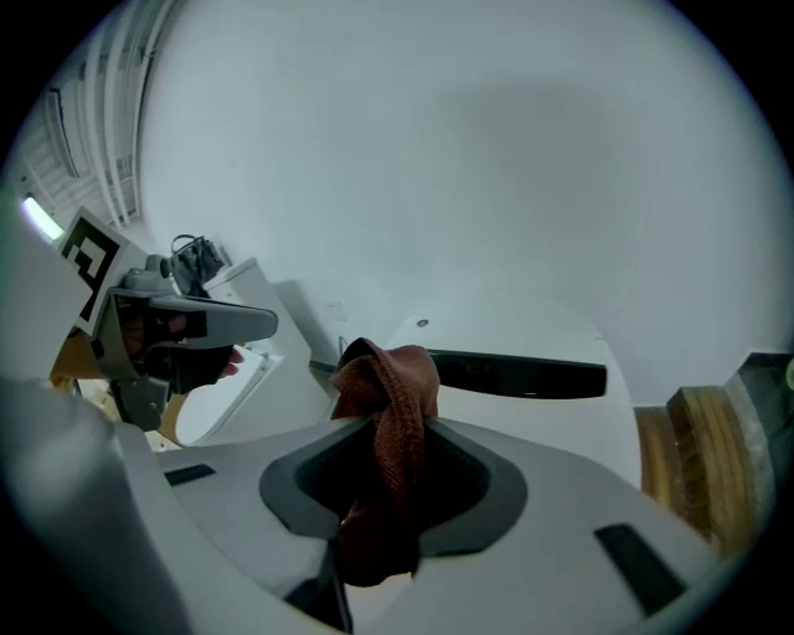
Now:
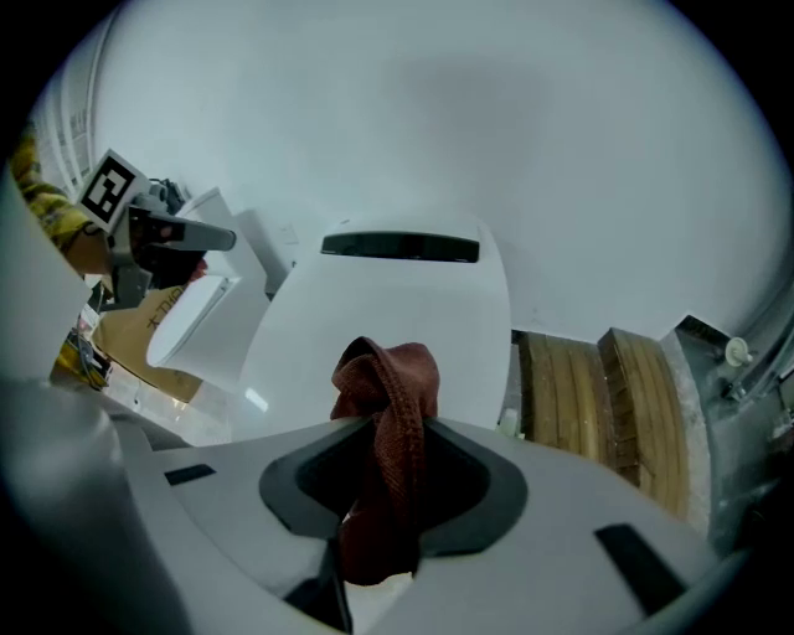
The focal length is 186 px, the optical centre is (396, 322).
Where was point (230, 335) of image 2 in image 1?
[271, 418]
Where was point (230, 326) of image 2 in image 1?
[271, 410]
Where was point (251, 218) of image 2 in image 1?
[293, 290]
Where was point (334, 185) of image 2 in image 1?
[394, 264]
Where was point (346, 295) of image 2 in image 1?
hidden
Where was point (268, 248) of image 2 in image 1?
[312, 321]
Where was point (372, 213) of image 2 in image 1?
[457, 312]
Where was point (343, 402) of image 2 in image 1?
on the gripper
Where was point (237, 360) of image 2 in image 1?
hidden
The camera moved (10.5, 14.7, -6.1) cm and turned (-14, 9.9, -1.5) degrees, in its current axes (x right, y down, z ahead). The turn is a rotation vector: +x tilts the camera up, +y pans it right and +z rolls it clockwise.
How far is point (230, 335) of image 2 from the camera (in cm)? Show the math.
Match in image 1: (271, 418)
Lens distortion: too large to triangulate
Depth ≈ 58.9 cm
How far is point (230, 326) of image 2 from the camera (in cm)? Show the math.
Match in image 1: (271, 410)
Lens distortion: too large to triangulate
Depth ≈ 58.3 cm
